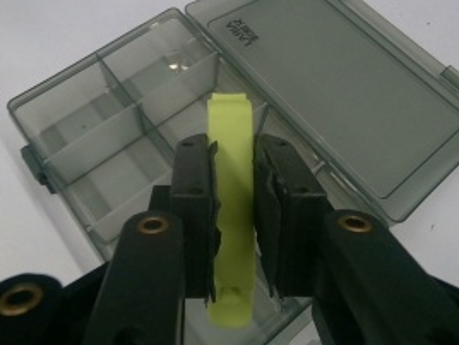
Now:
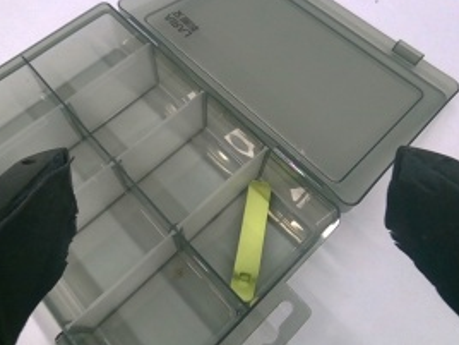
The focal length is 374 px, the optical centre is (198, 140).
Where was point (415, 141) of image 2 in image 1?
[456, 164]
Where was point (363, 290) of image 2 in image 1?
hidden
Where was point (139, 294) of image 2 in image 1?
hidden
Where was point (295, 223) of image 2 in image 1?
hidden
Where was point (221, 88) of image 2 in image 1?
[276, 98]
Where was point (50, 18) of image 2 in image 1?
[113, 13]
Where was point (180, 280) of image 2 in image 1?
hidden
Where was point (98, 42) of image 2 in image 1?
[162, 43]
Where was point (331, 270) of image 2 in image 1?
hidden
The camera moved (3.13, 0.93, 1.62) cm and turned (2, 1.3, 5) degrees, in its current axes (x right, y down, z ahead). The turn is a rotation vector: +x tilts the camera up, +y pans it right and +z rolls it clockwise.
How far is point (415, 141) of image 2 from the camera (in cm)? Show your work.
Match in image 1: (456, 164)
Lens distortion: small
Without the rotation = (456, 164) rotated by (-2, -1.3, -5) degrees = (446, 155)
Shift in x = 446 − 415 = 31 px
Pixels from centre = 446 − 198 = 248 px
Depth = (focal length × move right − pixels from centre × move ahead) / shift = (374 × 3.13 − 248 × 1.62) / 31 = (1170.62 − 401.76) / 31 = 768.86 / 31 = 24.8 cm
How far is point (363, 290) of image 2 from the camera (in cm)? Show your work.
Match in image 1: hidden, so can't triangulate
Depth ≈ 20.1 cm
